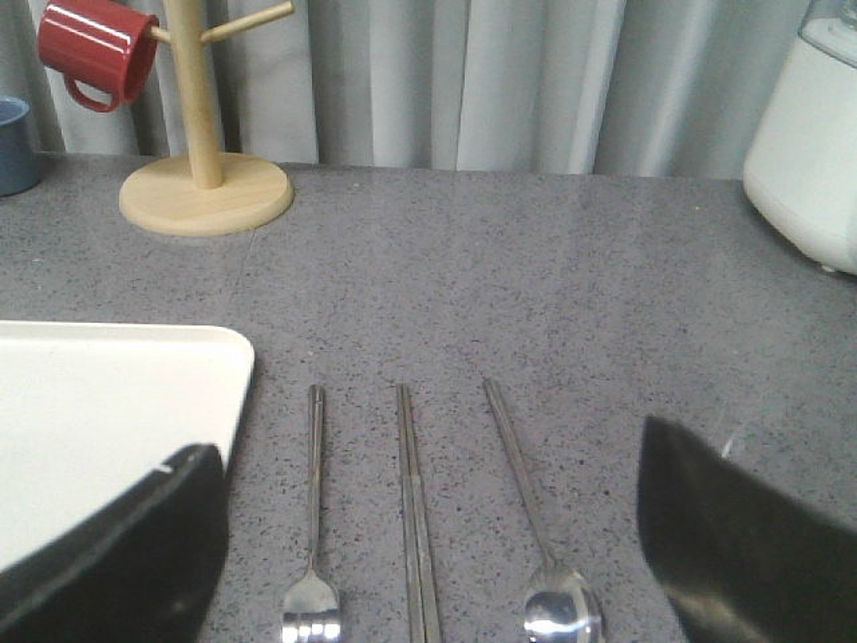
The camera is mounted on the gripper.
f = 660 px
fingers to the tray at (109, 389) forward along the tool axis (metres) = 0.258
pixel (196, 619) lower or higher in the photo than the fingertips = lower
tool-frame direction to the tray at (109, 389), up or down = down
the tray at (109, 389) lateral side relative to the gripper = left
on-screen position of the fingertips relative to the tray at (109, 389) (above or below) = below
